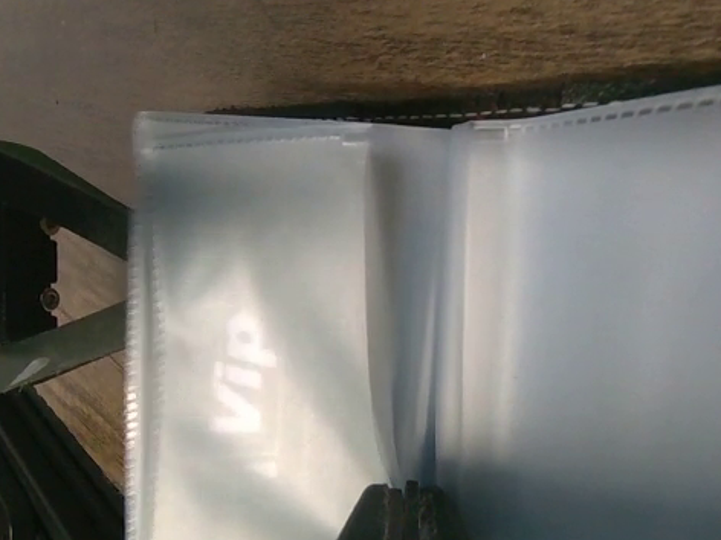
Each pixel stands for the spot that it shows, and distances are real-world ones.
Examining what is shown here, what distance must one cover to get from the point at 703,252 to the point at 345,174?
0.182ft

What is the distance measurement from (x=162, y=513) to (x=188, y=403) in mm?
26

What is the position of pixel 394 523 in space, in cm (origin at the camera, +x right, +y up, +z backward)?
(0.4, -3.3, -7.5)

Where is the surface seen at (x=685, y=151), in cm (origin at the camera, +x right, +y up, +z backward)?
(3.6, 1.3, -6.5)

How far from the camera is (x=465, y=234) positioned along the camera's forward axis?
87 mm

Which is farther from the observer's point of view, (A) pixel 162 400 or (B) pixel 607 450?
(A) pixel 162 400

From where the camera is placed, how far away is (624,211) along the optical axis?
70 mm

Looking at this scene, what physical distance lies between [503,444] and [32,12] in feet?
0.894

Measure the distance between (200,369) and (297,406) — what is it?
0.88 inches

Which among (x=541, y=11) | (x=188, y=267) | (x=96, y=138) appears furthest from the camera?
(x=96, y=138)

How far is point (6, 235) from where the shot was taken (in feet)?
0.501

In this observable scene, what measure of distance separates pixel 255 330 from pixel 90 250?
0.130m

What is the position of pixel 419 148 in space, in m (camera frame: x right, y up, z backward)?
(0.009, 0.019, -0.093)

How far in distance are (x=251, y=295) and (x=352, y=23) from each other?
0.053 meters

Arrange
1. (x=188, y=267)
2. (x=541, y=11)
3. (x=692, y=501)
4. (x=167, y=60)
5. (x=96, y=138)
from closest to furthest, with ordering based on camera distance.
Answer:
1. (x=692, y=501)
2. (x=541, y=11)
3. (x=188, y=267)
4. (x=167, y=60)
5. (x=96, y=138)

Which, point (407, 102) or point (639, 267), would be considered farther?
point (407, 102)

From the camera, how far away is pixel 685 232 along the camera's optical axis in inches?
2.56

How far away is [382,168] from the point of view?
0.315 ft

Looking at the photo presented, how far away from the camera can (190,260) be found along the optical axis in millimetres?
117

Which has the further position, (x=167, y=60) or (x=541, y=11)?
(x=167, y=60)

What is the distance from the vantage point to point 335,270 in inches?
3.98

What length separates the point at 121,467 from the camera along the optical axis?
0.197 meters

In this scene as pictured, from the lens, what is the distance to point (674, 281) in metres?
0.066
